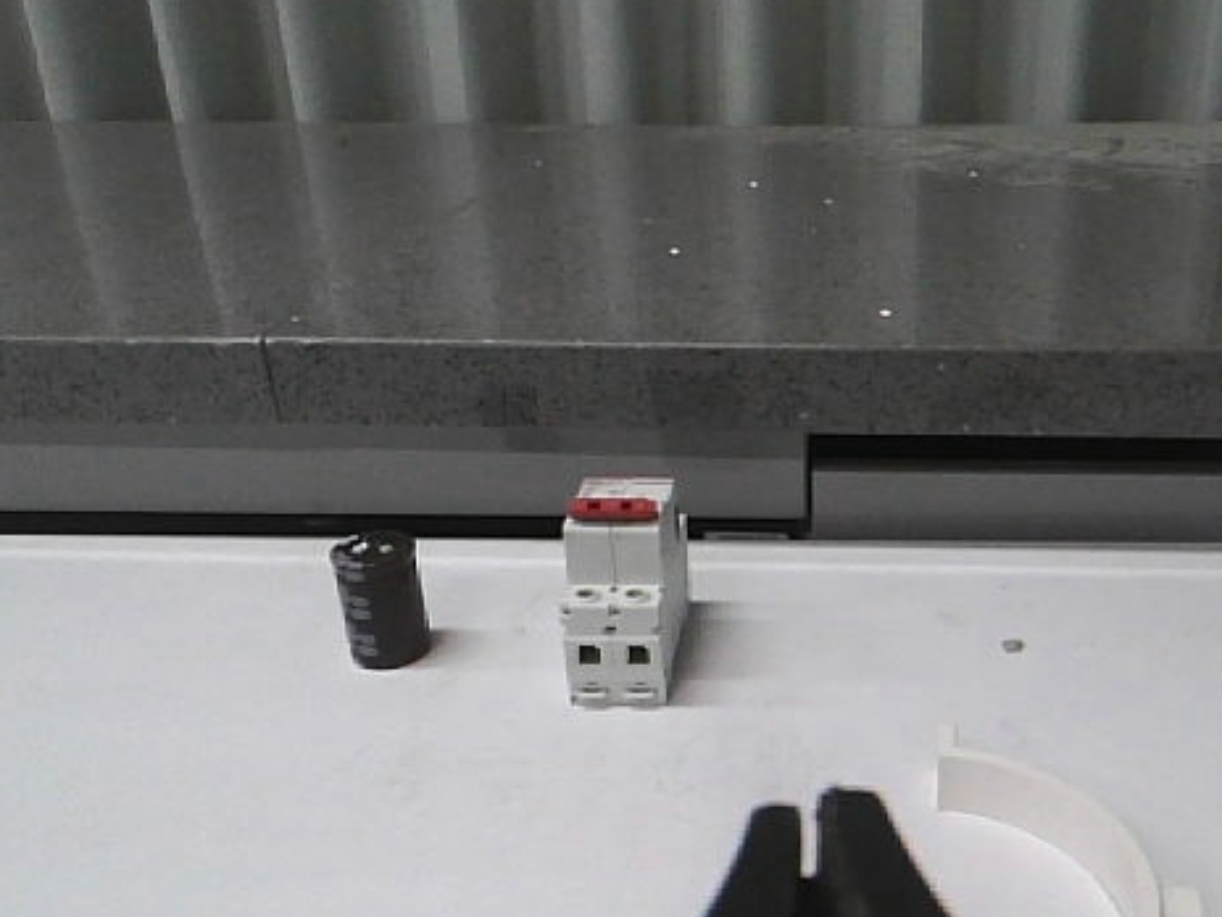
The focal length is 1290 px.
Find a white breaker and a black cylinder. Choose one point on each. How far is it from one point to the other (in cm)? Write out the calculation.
White breaker: pixel (625, 610), depth ≈ 46.0 cm
Black cylinder: pixel (377, 599), depth ≈ 48.4 cm
Gap across the image ≈ 9.5 cm
Depth gap = 48.4 - 46.0 = 2.4 cm
Total distance = √(gap across the image² + depth gap²) = √(9.5² + 2.4²) = 9.8 cm
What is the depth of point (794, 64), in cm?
102.8
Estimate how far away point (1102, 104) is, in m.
1.01
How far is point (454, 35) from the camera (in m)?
1.01
